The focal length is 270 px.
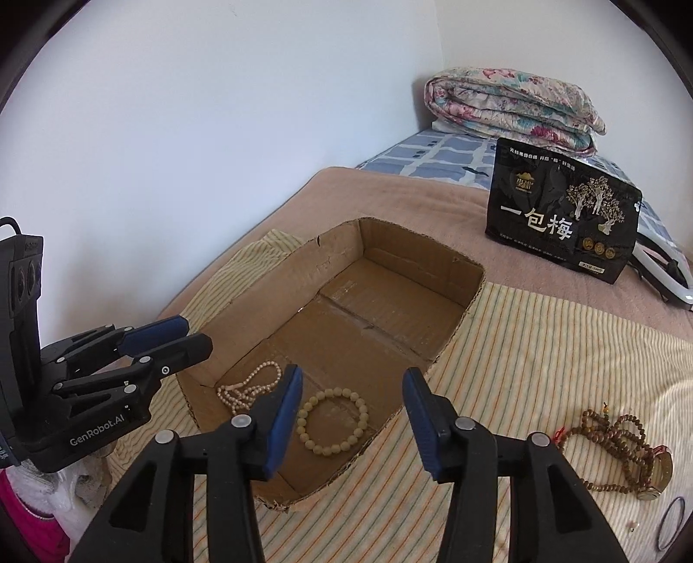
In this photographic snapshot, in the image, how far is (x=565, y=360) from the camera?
0.19 m

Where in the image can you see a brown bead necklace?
(615, 451)

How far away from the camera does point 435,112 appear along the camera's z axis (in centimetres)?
87.5

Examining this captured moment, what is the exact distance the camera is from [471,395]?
7.79 inches

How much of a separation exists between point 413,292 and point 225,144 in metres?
0.39

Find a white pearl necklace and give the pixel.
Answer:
[249, 387]

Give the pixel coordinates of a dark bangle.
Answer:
(669,522)

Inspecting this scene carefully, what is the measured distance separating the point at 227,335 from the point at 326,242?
14.7 centimetres

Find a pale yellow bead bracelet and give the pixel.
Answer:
(332, 420)

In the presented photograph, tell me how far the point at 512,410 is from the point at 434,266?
0.16m

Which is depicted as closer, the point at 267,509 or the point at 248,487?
the point at 248,487

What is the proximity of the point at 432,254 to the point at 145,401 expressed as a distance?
0.27 meters

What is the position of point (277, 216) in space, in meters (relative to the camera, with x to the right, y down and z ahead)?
(-0.131, -0.125, 0.488)

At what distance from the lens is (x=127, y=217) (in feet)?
0.92

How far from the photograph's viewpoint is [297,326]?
28.0 cm

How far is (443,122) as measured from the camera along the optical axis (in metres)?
0.90

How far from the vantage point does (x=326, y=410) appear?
0.21 metres

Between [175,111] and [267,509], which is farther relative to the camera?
[175,111]

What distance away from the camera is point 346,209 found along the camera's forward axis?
465 millimetres

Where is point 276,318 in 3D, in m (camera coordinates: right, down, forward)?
(-0.076, 0.039, 0.279)

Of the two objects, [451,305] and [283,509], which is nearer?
[283,509]

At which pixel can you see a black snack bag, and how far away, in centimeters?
[563,225], 26.7 centimeters

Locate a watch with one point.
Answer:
(656, 472)
